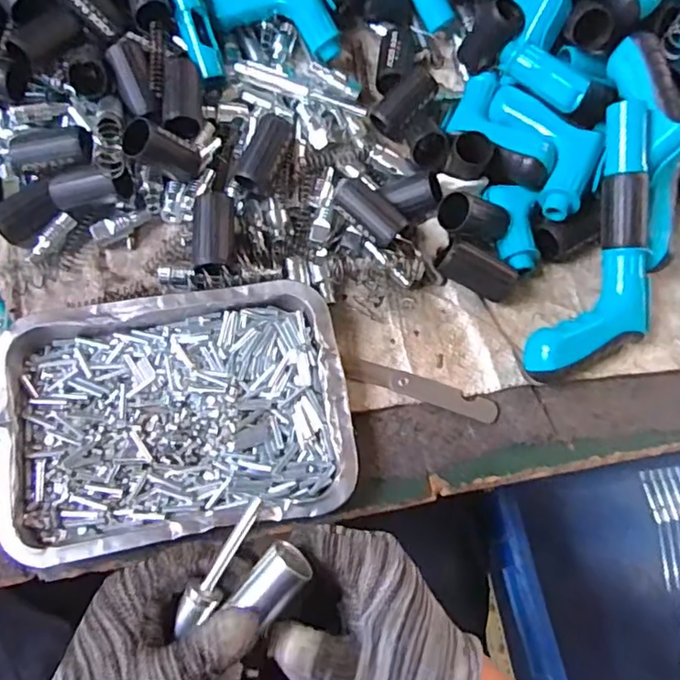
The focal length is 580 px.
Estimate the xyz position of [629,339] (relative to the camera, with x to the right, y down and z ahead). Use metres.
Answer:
(0.242, 0.000, 0.506)

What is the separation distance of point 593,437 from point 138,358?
1.232ft

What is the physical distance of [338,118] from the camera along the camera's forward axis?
1.839 feet

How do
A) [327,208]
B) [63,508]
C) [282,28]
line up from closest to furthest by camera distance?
1. [63,508]
2. [327,208]
3. [282,28]

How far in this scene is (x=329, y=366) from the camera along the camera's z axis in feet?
1.510

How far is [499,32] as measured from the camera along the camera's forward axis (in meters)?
0.570

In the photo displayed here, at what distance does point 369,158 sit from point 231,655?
0.419 m

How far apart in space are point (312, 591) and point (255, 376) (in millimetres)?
180

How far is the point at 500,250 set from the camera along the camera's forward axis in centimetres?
52.1

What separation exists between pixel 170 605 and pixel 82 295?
0.296 meters

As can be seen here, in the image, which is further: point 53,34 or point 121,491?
point 53,34

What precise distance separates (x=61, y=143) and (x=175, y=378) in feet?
0.717

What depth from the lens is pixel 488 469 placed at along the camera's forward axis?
18.55 inches

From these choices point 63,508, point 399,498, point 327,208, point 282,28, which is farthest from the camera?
point 282,28

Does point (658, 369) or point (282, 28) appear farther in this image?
point (282, 28)

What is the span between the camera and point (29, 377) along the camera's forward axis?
0.440 meters

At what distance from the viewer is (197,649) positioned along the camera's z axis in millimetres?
262

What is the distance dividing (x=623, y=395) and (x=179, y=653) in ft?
1.343

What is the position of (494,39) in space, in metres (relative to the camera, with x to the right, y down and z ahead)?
(0.148, -0.290, 0.576)

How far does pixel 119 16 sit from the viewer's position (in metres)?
0.520

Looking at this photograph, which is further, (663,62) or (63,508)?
(663,62)

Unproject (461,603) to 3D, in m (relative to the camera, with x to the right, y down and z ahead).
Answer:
(0.124, 0.273, 0.610)

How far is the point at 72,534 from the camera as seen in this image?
0.404 m
